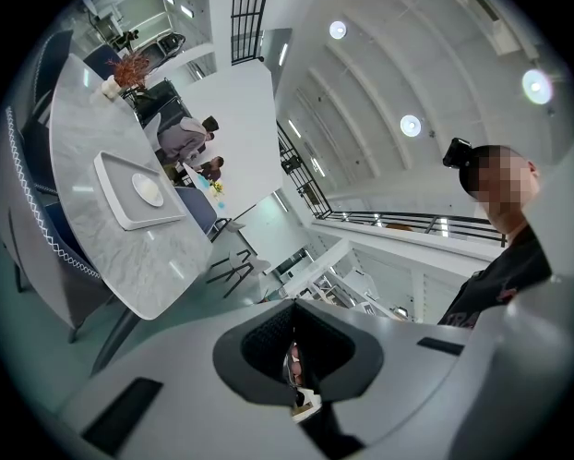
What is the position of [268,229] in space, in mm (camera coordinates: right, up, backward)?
(-666, 15, -4878)

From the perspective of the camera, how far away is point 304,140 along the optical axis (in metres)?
5.59

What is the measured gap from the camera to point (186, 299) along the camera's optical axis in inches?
48.26

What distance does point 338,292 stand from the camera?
2691mm

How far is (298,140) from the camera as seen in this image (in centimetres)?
541.4

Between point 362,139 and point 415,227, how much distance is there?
358.6 cm

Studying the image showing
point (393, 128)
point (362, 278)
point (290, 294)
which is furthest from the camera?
point (393, 128)

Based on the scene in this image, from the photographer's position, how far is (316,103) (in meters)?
4.20

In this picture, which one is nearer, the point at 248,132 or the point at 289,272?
the point at 248,132

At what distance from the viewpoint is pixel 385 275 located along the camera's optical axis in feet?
8.62

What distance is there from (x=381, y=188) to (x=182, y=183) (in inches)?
209.44

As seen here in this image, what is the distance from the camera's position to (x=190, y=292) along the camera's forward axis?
4.430 feet

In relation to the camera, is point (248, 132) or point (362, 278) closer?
point (362, 278)

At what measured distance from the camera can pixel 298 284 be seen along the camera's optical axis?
101.13 inches

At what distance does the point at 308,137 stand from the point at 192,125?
18.465 ft

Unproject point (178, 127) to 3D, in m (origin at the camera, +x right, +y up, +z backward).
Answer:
(-1.149, 1.082, -1.055)

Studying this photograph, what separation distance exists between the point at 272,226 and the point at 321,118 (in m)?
4.65

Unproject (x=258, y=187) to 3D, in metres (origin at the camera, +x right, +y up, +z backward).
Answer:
(-0.663, 1.009, -3.166)

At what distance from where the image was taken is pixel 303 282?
8.405 feet

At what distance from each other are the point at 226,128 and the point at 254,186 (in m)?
1.49

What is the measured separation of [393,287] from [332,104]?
5.93 meters

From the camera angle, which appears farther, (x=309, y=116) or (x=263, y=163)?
(x=309, y=116)

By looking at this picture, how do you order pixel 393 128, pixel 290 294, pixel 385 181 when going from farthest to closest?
pixel 385 181
pixel 393 128
pixel 290 294
